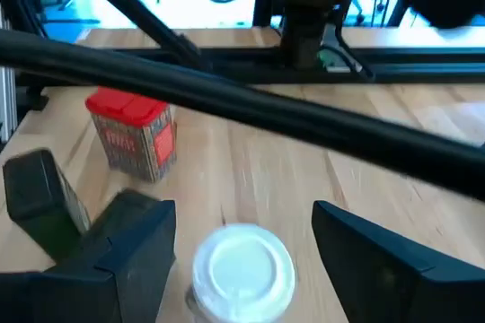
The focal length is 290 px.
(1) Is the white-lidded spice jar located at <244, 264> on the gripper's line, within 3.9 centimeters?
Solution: yes
